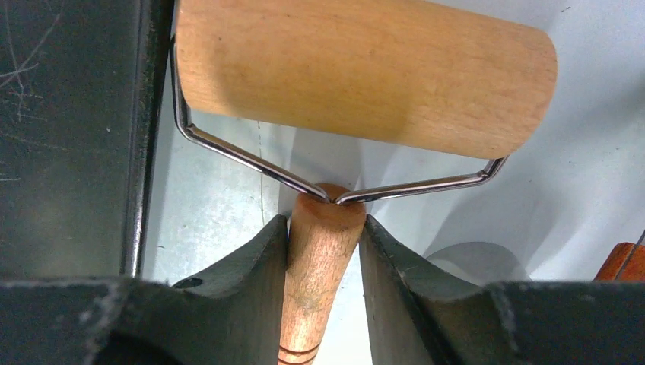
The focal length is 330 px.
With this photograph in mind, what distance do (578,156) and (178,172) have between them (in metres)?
0.171

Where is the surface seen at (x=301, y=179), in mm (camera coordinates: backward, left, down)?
(-129, 9, -2)

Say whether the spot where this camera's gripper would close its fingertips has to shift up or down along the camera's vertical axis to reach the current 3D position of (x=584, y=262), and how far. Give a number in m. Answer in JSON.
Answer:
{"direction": "down", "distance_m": 0.026}

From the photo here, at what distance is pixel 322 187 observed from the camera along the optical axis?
0.136m

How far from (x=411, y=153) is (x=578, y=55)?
0.067 meters

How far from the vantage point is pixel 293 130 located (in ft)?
0.417

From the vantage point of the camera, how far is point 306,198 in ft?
0.419

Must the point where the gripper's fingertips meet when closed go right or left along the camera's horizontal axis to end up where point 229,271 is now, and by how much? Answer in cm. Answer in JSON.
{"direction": "left", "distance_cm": 2.3}

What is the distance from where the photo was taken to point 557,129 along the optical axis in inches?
5.22

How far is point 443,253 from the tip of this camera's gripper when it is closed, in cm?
6.6

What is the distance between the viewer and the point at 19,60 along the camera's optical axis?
0.108 meters

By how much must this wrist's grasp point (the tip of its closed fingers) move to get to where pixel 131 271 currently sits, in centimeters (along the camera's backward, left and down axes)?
(-1.0, 9.5, 2.6)

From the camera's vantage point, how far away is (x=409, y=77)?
0.258ft

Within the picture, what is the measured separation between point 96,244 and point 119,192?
0.119 feet

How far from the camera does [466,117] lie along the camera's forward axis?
85 mm

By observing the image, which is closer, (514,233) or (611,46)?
(611,46)

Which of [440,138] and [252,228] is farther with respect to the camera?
[252,228]

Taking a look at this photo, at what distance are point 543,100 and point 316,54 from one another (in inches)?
2.37

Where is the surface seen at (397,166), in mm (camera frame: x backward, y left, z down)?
(-139, -31, -7)

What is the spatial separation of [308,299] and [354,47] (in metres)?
0.098

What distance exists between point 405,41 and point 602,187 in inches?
5.36

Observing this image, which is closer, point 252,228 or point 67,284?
point 67,284

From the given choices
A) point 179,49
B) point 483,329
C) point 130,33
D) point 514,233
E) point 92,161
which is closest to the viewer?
point 483,329

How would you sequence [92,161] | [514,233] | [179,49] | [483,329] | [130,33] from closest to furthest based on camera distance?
1. [483,329]
2. [179,49]
3. [130,33]
4. [92,161]
5. [514,233]

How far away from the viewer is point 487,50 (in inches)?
3.16

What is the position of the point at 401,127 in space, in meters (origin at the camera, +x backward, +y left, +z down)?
(-0.087, -0.020, -0.015)

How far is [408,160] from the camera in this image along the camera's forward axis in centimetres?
13.7
